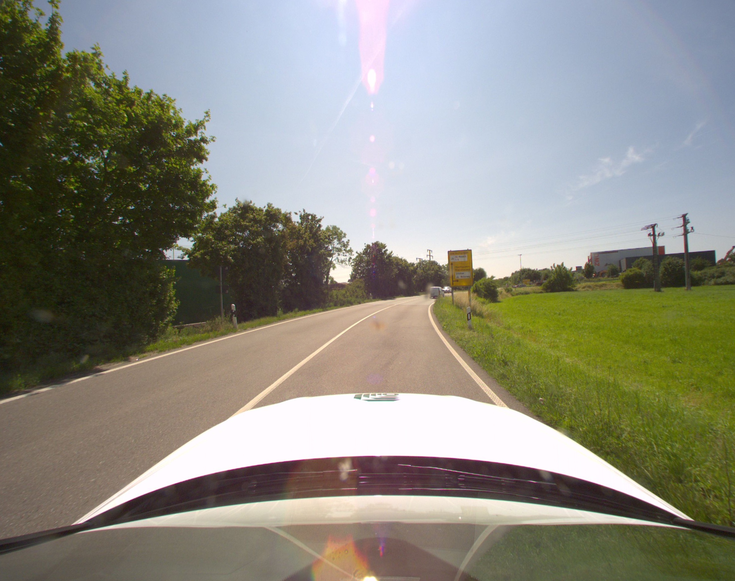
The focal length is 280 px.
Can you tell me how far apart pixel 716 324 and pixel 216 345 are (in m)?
23.8

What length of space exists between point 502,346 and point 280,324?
929 cm

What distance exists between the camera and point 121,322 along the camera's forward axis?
7.72 meters

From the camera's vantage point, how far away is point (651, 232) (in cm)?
5674

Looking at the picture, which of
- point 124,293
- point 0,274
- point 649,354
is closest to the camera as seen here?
point 0,274

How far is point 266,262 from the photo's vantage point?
63.2ft

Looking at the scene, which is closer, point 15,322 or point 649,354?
point 15,322

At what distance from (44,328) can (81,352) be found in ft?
3.00

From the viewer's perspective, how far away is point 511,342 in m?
7.18

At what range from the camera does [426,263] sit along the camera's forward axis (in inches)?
2734

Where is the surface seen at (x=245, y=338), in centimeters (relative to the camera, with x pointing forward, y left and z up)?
(863, 398, -155)

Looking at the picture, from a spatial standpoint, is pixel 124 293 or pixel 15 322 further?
pixel 124 293

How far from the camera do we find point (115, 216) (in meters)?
7.77

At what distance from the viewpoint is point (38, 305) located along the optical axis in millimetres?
6114

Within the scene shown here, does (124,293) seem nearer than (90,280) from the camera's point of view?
No

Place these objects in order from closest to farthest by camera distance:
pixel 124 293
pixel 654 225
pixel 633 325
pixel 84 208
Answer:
pixel 84 208 → pixel 124 293 → pixel 633 325 → pixel 654 225

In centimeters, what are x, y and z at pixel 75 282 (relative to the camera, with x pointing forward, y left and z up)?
(704, 761, 16)

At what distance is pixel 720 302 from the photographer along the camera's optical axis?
26.8 meters

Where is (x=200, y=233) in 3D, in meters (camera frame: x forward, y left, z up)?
(9.83, 6.16, 1.96)

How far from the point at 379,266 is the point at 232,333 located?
31957 mm

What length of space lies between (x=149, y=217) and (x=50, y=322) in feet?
12.2

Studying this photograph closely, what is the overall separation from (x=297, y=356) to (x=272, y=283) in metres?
11.4

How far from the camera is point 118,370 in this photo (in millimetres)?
5259
